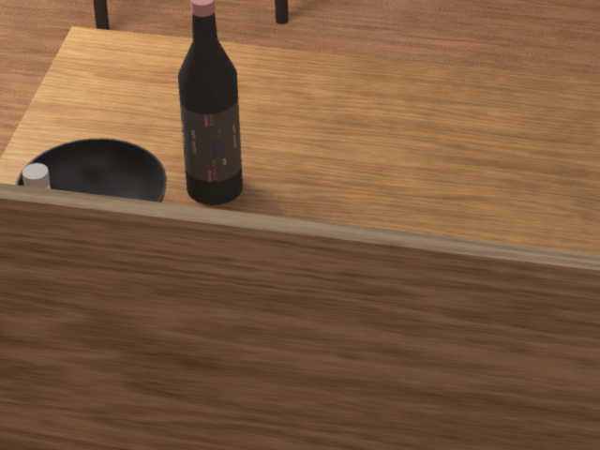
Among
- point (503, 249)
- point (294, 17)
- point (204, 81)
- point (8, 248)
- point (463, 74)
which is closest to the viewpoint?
point (503, 249)

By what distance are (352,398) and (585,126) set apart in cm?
100.4

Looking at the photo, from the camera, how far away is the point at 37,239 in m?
1.634

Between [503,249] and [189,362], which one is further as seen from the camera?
[189,362]

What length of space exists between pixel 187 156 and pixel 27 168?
0.322m

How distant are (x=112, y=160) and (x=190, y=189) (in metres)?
0.113

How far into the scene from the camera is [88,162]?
97.36 inches

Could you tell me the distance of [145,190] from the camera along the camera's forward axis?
96.22 inches

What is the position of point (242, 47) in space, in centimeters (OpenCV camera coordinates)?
(-8.6, -26.4, 273.8)

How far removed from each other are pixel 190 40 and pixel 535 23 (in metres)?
1.336

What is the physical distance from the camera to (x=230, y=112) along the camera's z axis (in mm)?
2373

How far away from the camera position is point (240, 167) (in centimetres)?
245.0

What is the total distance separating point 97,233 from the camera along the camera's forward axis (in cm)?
161.5

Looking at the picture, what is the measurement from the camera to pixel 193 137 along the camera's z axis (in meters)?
2.391

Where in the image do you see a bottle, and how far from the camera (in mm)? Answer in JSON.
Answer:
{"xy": [210, 113], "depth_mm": 2359}

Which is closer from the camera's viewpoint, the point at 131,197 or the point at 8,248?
the point at 8,248

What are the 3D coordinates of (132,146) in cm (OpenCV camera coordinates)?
(-22.3, -10.4, 245.3)

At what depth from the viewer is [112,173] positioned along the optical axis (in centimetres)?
247.2
